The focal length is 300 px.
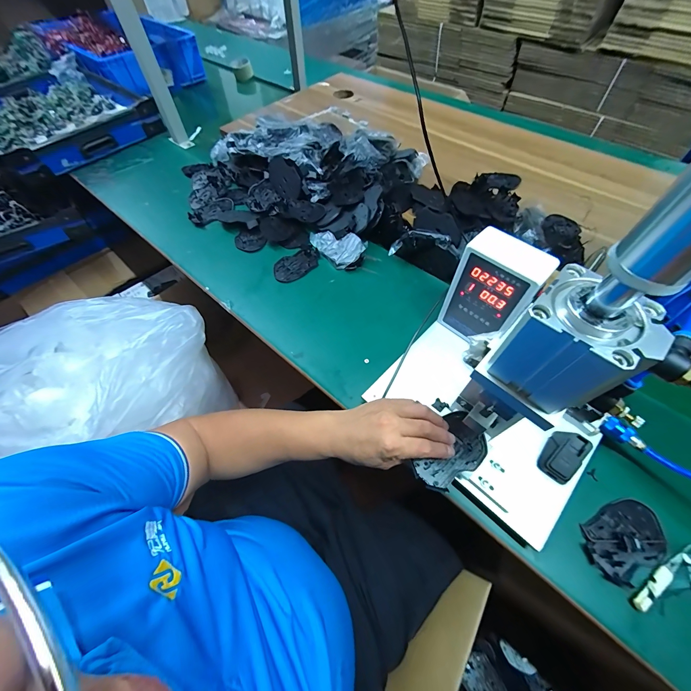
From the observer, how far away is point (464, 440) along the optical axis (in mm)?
409

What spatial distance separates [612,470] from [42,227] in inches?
60.85

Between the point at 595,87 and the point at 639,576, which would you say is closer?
the point at 639,576

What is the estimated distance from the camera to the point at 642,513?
0.417 m

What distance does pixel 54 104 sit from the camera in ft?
3.487

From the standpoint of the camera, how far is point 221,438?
42.3 centimetres

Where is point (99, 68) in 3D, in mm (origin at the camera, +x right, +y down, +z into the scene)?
(-888, -1002, 1096)

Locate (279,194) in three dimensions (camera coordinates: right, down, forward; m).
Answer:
(-0.167, -0.381, 0.767)

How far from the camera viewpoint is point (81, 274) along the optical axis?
1.201 meters

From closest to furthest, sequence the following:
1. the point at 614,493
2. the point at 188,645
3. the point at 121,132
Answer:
1. the point at 188,645
2. the point at 614,493
3. the point at 121,132

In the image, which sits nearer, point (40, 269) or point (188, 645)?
point (188, 645)

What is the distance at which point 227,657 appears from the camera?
241 millimetres

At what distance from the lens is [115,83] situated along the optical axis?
115.4 centimetres

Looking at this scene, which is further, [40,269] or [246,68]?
[246,68]

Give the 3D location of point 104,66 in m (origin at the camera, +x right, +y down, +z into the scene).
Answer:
(-0.868, -1.005, 1.091)

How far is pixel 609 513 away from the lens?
0.419 metres

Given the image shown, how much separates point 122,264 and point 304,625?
1369 mm

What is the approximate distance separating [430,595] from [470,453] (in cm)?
34.2

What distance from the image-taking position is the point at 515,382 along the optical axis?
23.7 centimetres

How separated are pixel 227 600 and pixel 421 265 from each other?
61.8 cm

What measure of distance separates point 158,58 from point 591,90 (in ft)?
5.686

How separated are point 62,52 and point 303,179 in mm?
1244

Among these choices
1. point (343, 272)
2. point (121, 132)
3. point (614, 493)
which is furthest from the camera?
point (121, 132)
